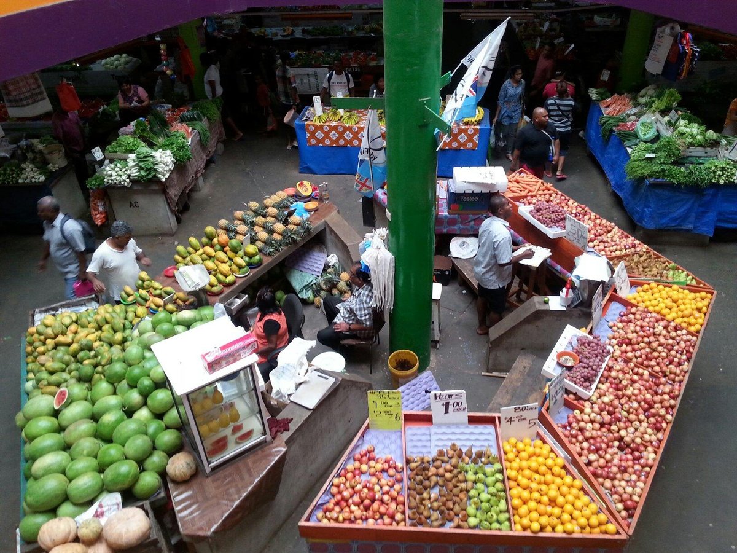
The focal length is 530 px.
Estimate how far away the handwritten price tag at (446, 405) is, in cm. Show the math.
Edges: (430, 406), (467, 406)
True size ≈ 27.9 cm
Size in the image = 467 - 430 = 37 px
Depth = focal length * true size / size in the image = 530 * 27.9 / 37 = 399.6 cm
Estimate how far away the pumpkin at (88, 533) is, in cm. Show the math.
Edges: (90, 518), (90, 545)
True size ≈ 16.9 cm
Size in the image = 545 - 518 = 27 px
Depth = focal length * true size / size in the image = 530 * 16.9 / 27 = 331.7 cm
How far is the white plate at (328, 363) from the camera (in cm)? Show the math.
Edges: (311, 360), (345, 365)
True size ≈ 34.2 cm
Size in the image = sqrt((345 - 311)^2 + (365 - 360)^2) = 34 px
Depth = focal length * true size / size in the image = 530 * 34.2 / 34 = 533.1 cm
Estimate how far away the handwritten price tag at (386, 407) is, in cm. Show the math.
Edges: (384, 390), (384, 430)
True size ≈ 30.7 cm
Size in the image = 430 - 390 = 40 px
Depth = focal length * true size / size in the image = 530 * 30.7 / 40 = 406.8 cm
